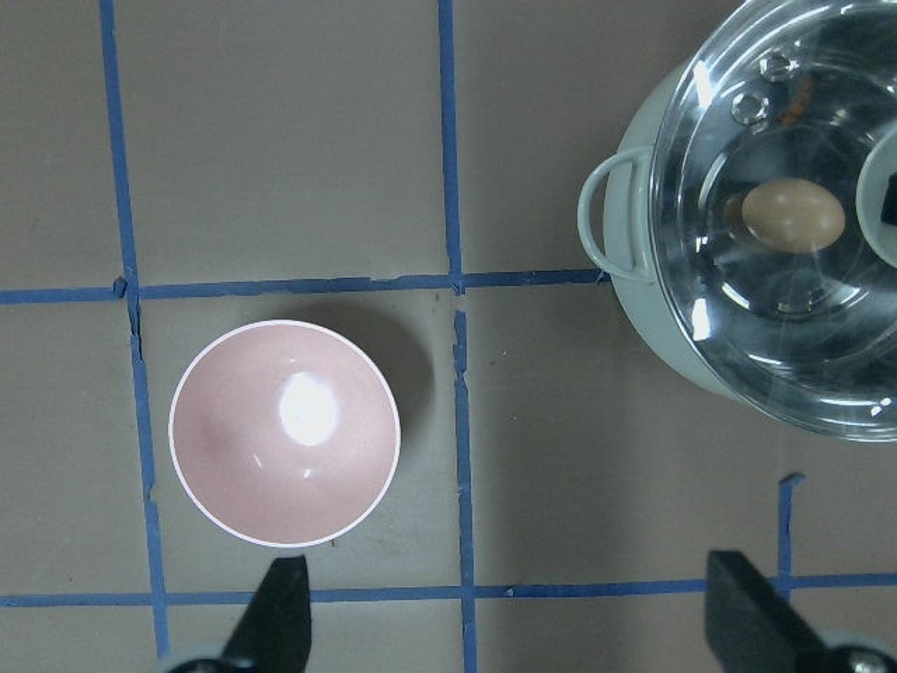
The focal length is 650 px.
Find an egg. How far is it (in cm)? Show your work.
Pixel: (789, 213)
Endpoints: (793, 178), (793, 253)
Apparent size = 253 - 178 = 75 px
Physical size ~ 4.4 cm
Depth = focal length * physical size / apparent size = 650 * 4.4 / 75 = 38.1 cm
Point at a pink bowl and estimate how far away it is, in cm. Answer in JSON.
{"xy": [285, 433], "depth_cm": 47.5}
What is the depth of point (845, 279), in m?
0.417
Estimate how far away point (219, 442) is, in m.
0.455
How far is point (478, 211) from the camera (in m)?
0.464
